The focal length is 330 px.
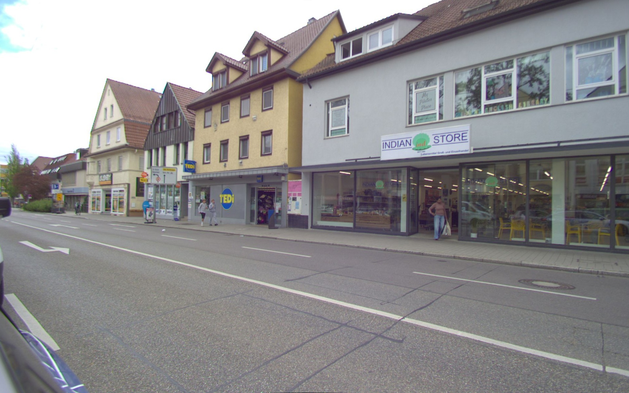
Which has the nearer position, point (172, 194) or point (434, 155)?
point (434, 155)

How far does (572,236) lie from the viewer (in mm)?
10471

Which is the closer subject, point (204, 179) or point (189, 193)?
point (204, 179)

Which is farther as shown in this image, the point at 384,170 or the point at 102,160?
the point at 102,160

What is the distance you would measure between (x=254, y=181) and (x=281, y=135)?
343 cm

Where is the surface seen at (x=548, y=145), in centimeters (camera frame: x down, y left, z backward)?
(-145, -720, -984)

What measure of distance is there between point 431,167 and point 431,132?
8.07ft

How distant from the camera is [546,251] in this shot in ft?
32.7

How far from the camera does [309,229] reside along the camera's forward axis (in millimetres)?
17336

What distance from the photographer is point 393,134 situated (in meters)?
13.2

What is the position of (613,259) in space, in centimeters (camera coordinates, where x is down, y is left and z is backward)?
(164, -797, -856)

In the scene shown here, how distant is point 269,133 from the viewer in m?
19.7

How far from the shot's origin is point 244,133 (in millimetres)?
21454

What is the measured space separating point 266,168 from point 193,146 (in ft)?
33.1

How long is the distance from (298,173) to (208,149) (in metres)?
9.01

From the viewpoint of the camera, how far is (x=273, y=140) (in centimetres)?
1952

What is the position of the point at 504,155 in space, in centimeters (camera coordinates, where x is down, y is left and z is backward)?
(-131, -661, -1111)

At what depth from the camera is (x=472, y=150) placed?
11358mm

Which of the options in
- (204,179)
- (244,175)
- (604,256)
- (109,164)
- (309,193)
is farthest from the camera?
(109,164)

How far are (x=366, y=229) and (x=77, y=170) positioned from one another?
57.4 m

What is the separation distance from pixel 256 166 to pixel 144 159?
20.6 meters

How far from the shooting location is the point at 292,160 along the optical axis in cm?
1898

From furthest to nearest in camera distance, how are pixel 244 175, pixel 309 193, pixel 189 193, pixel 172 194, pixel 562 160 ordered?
pixel 172 194 → pixel 189 193 → pixel 244 175 → pixel 309 193 → pixel 562 160
